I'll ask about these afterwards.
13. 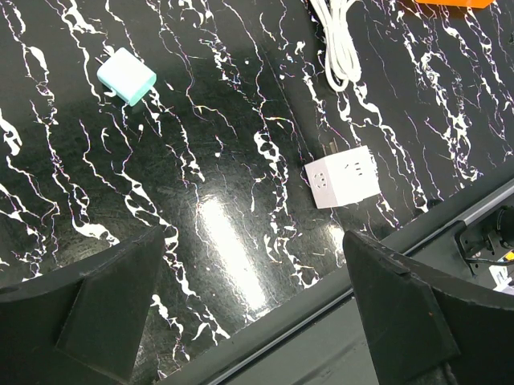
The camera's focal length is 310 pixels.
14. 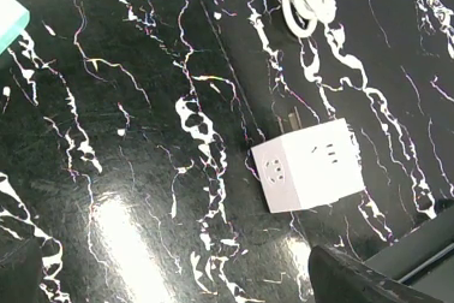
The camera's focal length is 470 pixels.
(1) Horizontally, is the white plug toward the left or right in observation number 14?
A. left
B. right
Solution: B
